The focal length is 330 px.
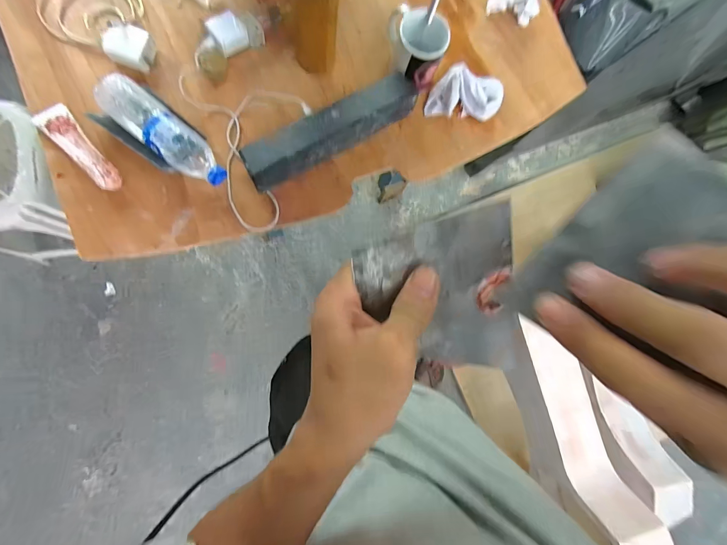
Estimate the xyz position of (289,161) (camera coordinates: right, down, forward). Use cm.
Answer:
(-11.5, -17.2, 51.5)

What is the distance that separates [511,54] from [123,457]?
5.354 ft

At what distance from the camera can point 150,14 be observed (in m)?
0.558

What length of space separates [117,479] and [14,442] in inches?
13.33

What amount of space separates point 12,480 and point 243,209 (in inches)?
53.95

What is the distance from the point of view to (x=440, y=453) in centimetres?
36.3

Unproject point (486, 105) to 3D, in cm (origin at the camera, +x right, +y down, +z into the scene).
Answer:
(22.1, -29.9, 59.5)

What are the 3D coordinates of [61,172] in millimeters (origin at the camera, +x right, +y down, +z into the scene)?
(-465, -154, 513)

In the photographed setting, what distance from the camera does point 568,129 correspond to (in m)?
1.360

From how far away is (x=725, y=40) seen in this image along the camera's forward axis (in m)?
1.055

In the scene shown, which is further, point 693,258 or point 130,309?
point 130,309

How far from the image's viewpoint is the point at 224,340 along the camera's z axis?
1.233m

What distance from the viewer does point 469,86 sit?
0.597 metres

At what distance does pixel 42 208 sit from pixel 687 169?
3.714 feet

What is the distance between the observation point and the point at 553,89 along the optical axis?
64.9 centimetres

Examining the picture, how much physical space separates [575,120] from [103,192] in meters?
1.534

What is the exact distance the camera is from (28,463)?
110.8cm

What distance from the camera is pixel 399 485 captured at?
329 mm

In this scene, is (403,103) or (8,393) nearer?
(403,103)

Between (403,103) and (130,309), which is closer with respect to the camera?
(403,103)

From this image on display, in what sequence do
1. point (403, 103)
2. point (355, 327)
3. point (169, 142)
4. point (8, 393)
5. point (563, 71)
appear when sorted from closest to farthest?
point (355, 327)
point (169, 142)
point (403, 103)
point (563, 71)
point (8, 393)

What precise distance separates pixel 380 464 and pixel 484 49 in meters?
0.734

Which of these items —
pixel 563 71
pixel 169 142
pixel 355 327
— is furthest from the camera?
pixel 563 71
